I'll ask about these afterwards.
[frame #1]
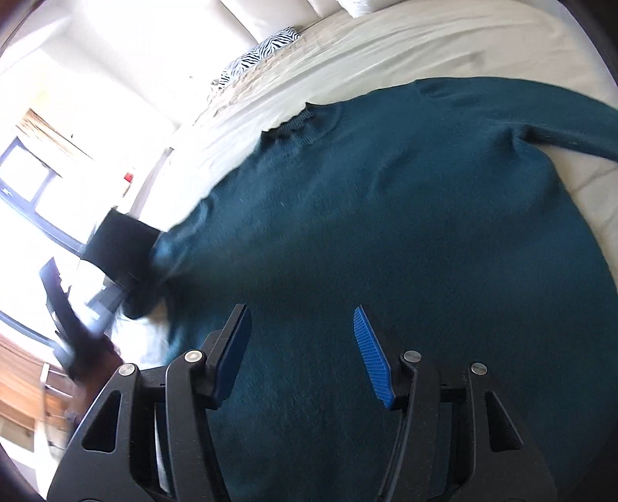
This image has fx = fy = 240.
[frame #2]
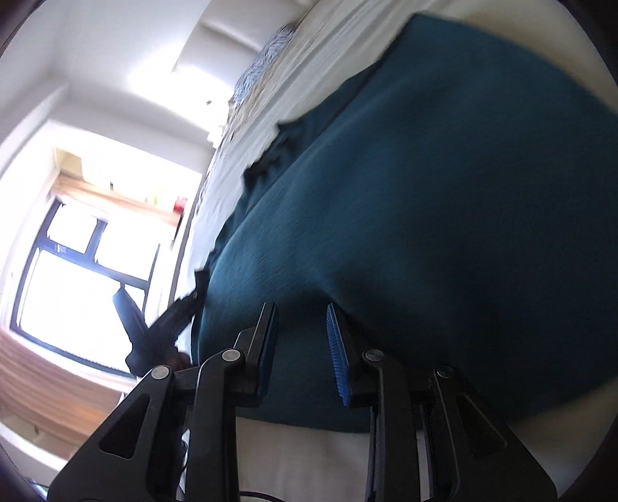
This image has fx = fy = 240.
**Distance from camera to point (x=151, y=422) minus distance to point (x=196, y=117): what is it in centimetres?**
-181.8

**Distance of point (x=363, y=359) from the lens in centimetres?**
7.5

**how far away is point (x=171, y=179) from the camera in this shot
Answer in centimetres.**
208.9

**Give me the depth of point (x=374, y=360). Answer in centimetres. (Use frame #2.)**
7.4

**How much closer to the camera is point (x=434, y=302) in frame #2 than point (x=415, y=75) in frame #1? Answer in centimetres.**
15.7

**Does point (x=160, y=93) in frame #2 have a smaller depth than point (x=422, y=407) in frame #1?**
no

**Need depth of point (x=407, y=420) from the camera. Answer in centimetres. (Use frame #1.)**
5.0

